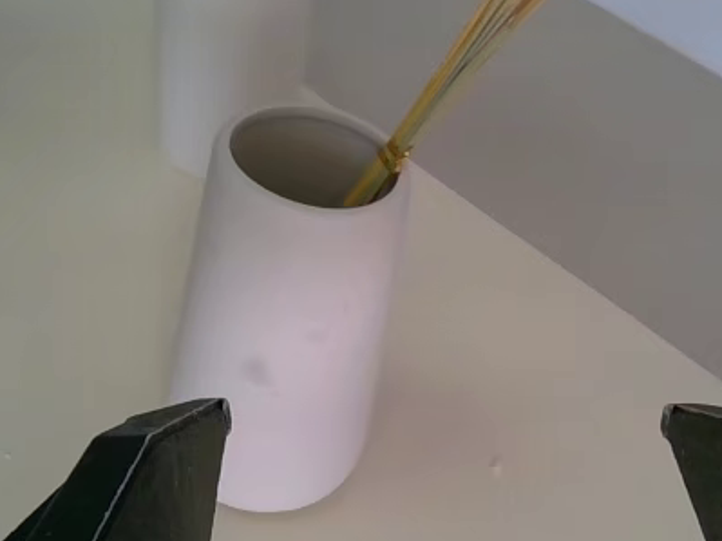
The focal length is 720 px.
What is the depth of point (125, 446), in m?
0.074
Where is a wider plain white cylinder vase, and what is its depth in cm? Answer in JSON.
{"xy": [290, 279], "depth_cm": 19.7}
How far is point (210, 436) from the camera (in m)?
0.092
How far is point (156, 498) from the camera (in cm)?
7.5
